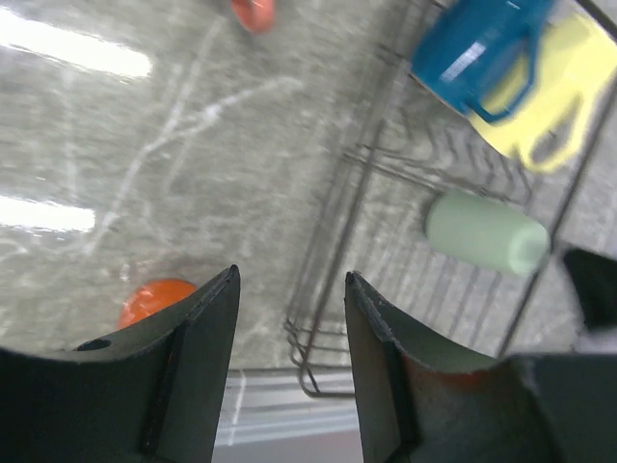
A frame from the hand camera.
A gripper closing on the mint cup at <472, 229> needs an opening of about seven centimetres.
The Euclidean distance from the pale yellow cup at <576, 63> to the blue cup at <478, 38> measures nine centimetres.
For the mint cup at <472, 229> versus the pale yellow cup at <576, 63>, the deeper object is the mint cup.
In the real world, the longest dimension of the mint cup at <472, 229> is about thirteen centimetres.
